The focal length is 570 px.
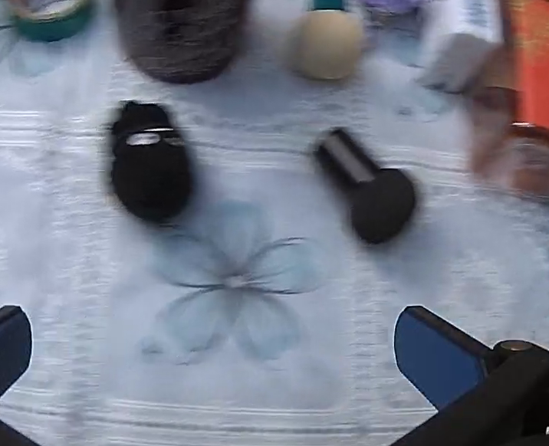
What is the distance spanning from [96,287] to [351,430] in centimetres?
13.4

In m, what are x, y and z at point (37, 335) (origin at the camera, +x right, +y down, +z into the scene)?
(-0.105, 0.052, 0.238)

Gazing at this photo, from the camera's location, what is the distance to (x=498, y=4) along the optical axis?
282 millimetres

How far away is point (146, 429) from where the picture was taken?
23.5cm

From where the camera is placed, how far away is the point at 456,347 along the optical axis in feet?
0.377

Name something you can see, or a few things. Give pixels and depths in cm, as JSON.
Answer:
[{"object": "white box", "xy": [465, 30], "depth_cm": 27.2}, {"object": "black puff", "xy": [367, 185], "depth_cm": 25.7}, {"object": "beige puff", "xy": [325, 43], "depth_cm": 27.9}, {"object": "small black plush", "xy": [149, 172], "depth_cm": 23.5}]

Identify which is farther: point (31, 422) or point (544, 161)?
point (544, 161)

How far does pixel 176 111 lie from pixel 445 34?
146mm

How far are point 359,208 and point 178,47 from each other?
11.3cm

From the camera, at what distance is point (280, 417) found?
0.247 m

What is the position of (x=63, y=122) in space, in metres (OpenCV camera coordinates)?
(-0.106, -0.050, 0.271)

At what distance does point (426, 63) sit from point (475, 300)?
0.430ft

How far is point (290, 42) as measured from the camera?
31.0 cm

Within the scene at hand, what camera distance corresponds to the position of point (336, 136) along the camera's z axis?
0.271 meters

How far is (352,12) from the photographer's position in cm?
32.4

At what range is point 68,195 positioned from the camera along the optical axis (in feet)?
0.854

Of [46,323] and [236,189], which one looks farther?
[236,189]

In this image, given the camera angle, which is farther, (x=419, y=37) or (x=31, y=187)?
(x=419, y=37)
